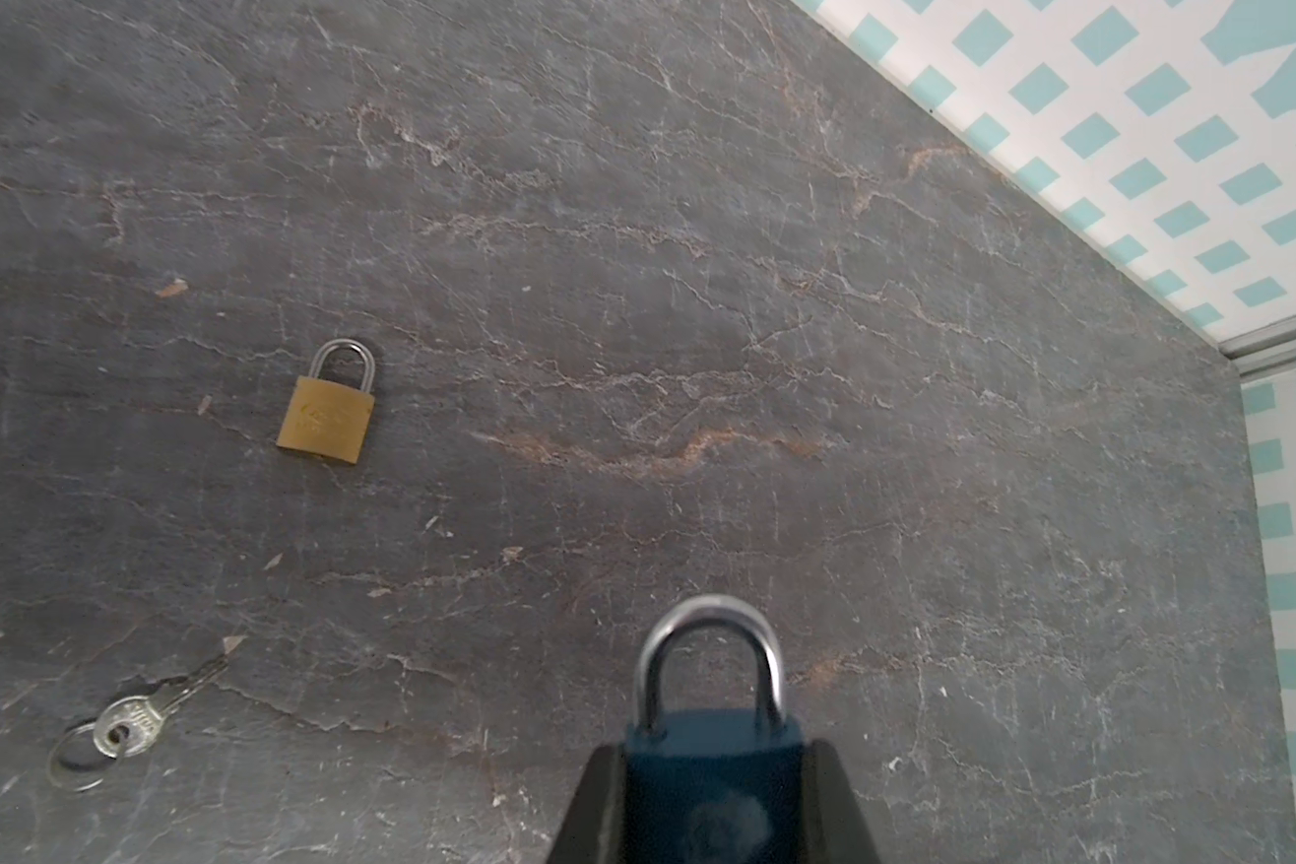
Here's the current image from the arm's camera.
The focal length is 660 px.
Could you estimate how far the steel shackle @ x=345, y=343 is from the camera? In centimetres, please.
24.0
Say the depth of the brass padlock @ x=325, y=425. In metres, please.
0.226
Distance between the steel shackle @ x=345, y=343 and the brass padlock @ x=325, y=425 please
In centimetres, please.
3.1
